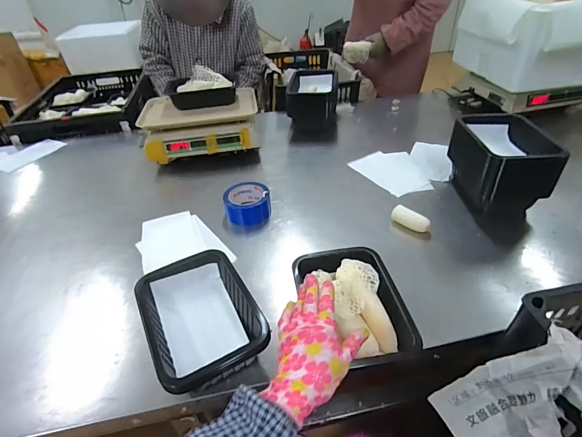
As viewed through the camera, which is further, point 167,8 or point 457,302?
point 167,8

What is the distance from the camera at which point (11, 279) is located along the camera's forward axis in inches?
27.35

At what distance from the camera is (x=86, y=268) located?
710 mm

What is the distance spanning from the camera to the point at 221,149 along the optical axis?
996mm

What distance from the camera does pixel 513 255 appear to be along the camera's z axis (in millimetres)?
678

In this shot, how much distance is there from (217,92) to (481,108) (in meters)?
0.92

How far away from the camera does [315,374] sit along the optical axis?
1.271ft

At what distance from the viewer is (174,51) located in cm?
140.2

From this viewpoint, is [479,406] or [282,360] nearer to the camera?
[282,360]

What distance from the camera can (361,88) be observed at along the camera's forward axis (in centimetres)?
153.3

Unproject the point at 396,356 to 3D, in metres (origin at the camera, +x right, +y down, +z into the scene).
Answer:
(0.145, 0.189, 0.479)

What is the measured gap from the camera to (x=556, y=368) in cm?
41.2

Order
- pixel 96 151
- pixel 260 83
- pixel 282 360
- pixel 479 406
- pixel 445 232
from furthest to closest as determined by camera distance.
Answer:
pixel 260 83 > pixel 96 151 > pixel 445 232 > pixel 479 406 > pixel 282 360

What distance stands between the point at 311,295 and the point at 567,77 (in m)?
1.06

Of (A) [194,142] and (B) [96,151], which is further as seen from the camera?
(B) [96,151]

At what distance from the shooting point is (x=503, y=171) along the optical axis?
0.70 metres

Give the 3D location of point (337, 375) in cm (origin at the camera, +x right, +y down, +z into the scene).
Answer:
(5.2, 17.6, 39.2)

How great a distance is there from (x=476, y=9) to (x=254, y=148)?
820 millimetres

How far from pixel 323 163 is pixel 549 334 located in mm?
684

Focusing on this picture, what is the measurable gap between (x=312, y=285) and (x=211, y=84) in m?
0.79

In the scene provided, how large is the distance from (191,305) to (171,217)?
30.5 centimetres

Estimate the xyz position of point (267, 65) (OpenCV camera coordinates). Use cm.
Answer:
(-10.2, -67.0, 153.6)

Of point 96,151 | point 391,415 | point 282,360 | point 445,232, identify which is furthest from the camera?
point 96,151
